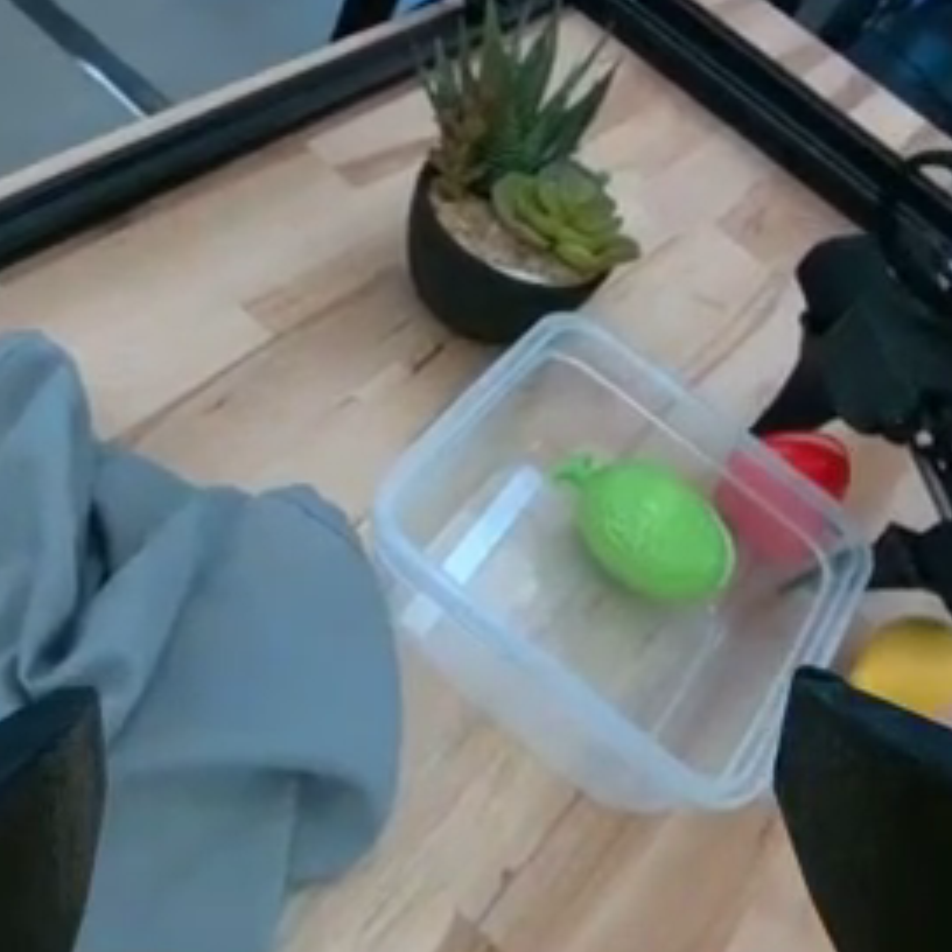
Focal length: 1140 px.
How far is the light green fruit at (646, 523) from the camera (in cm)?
47.5
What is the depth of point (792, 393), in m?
0.533
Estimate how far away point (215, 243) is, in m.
0.543
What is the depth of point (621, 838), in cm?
43.4
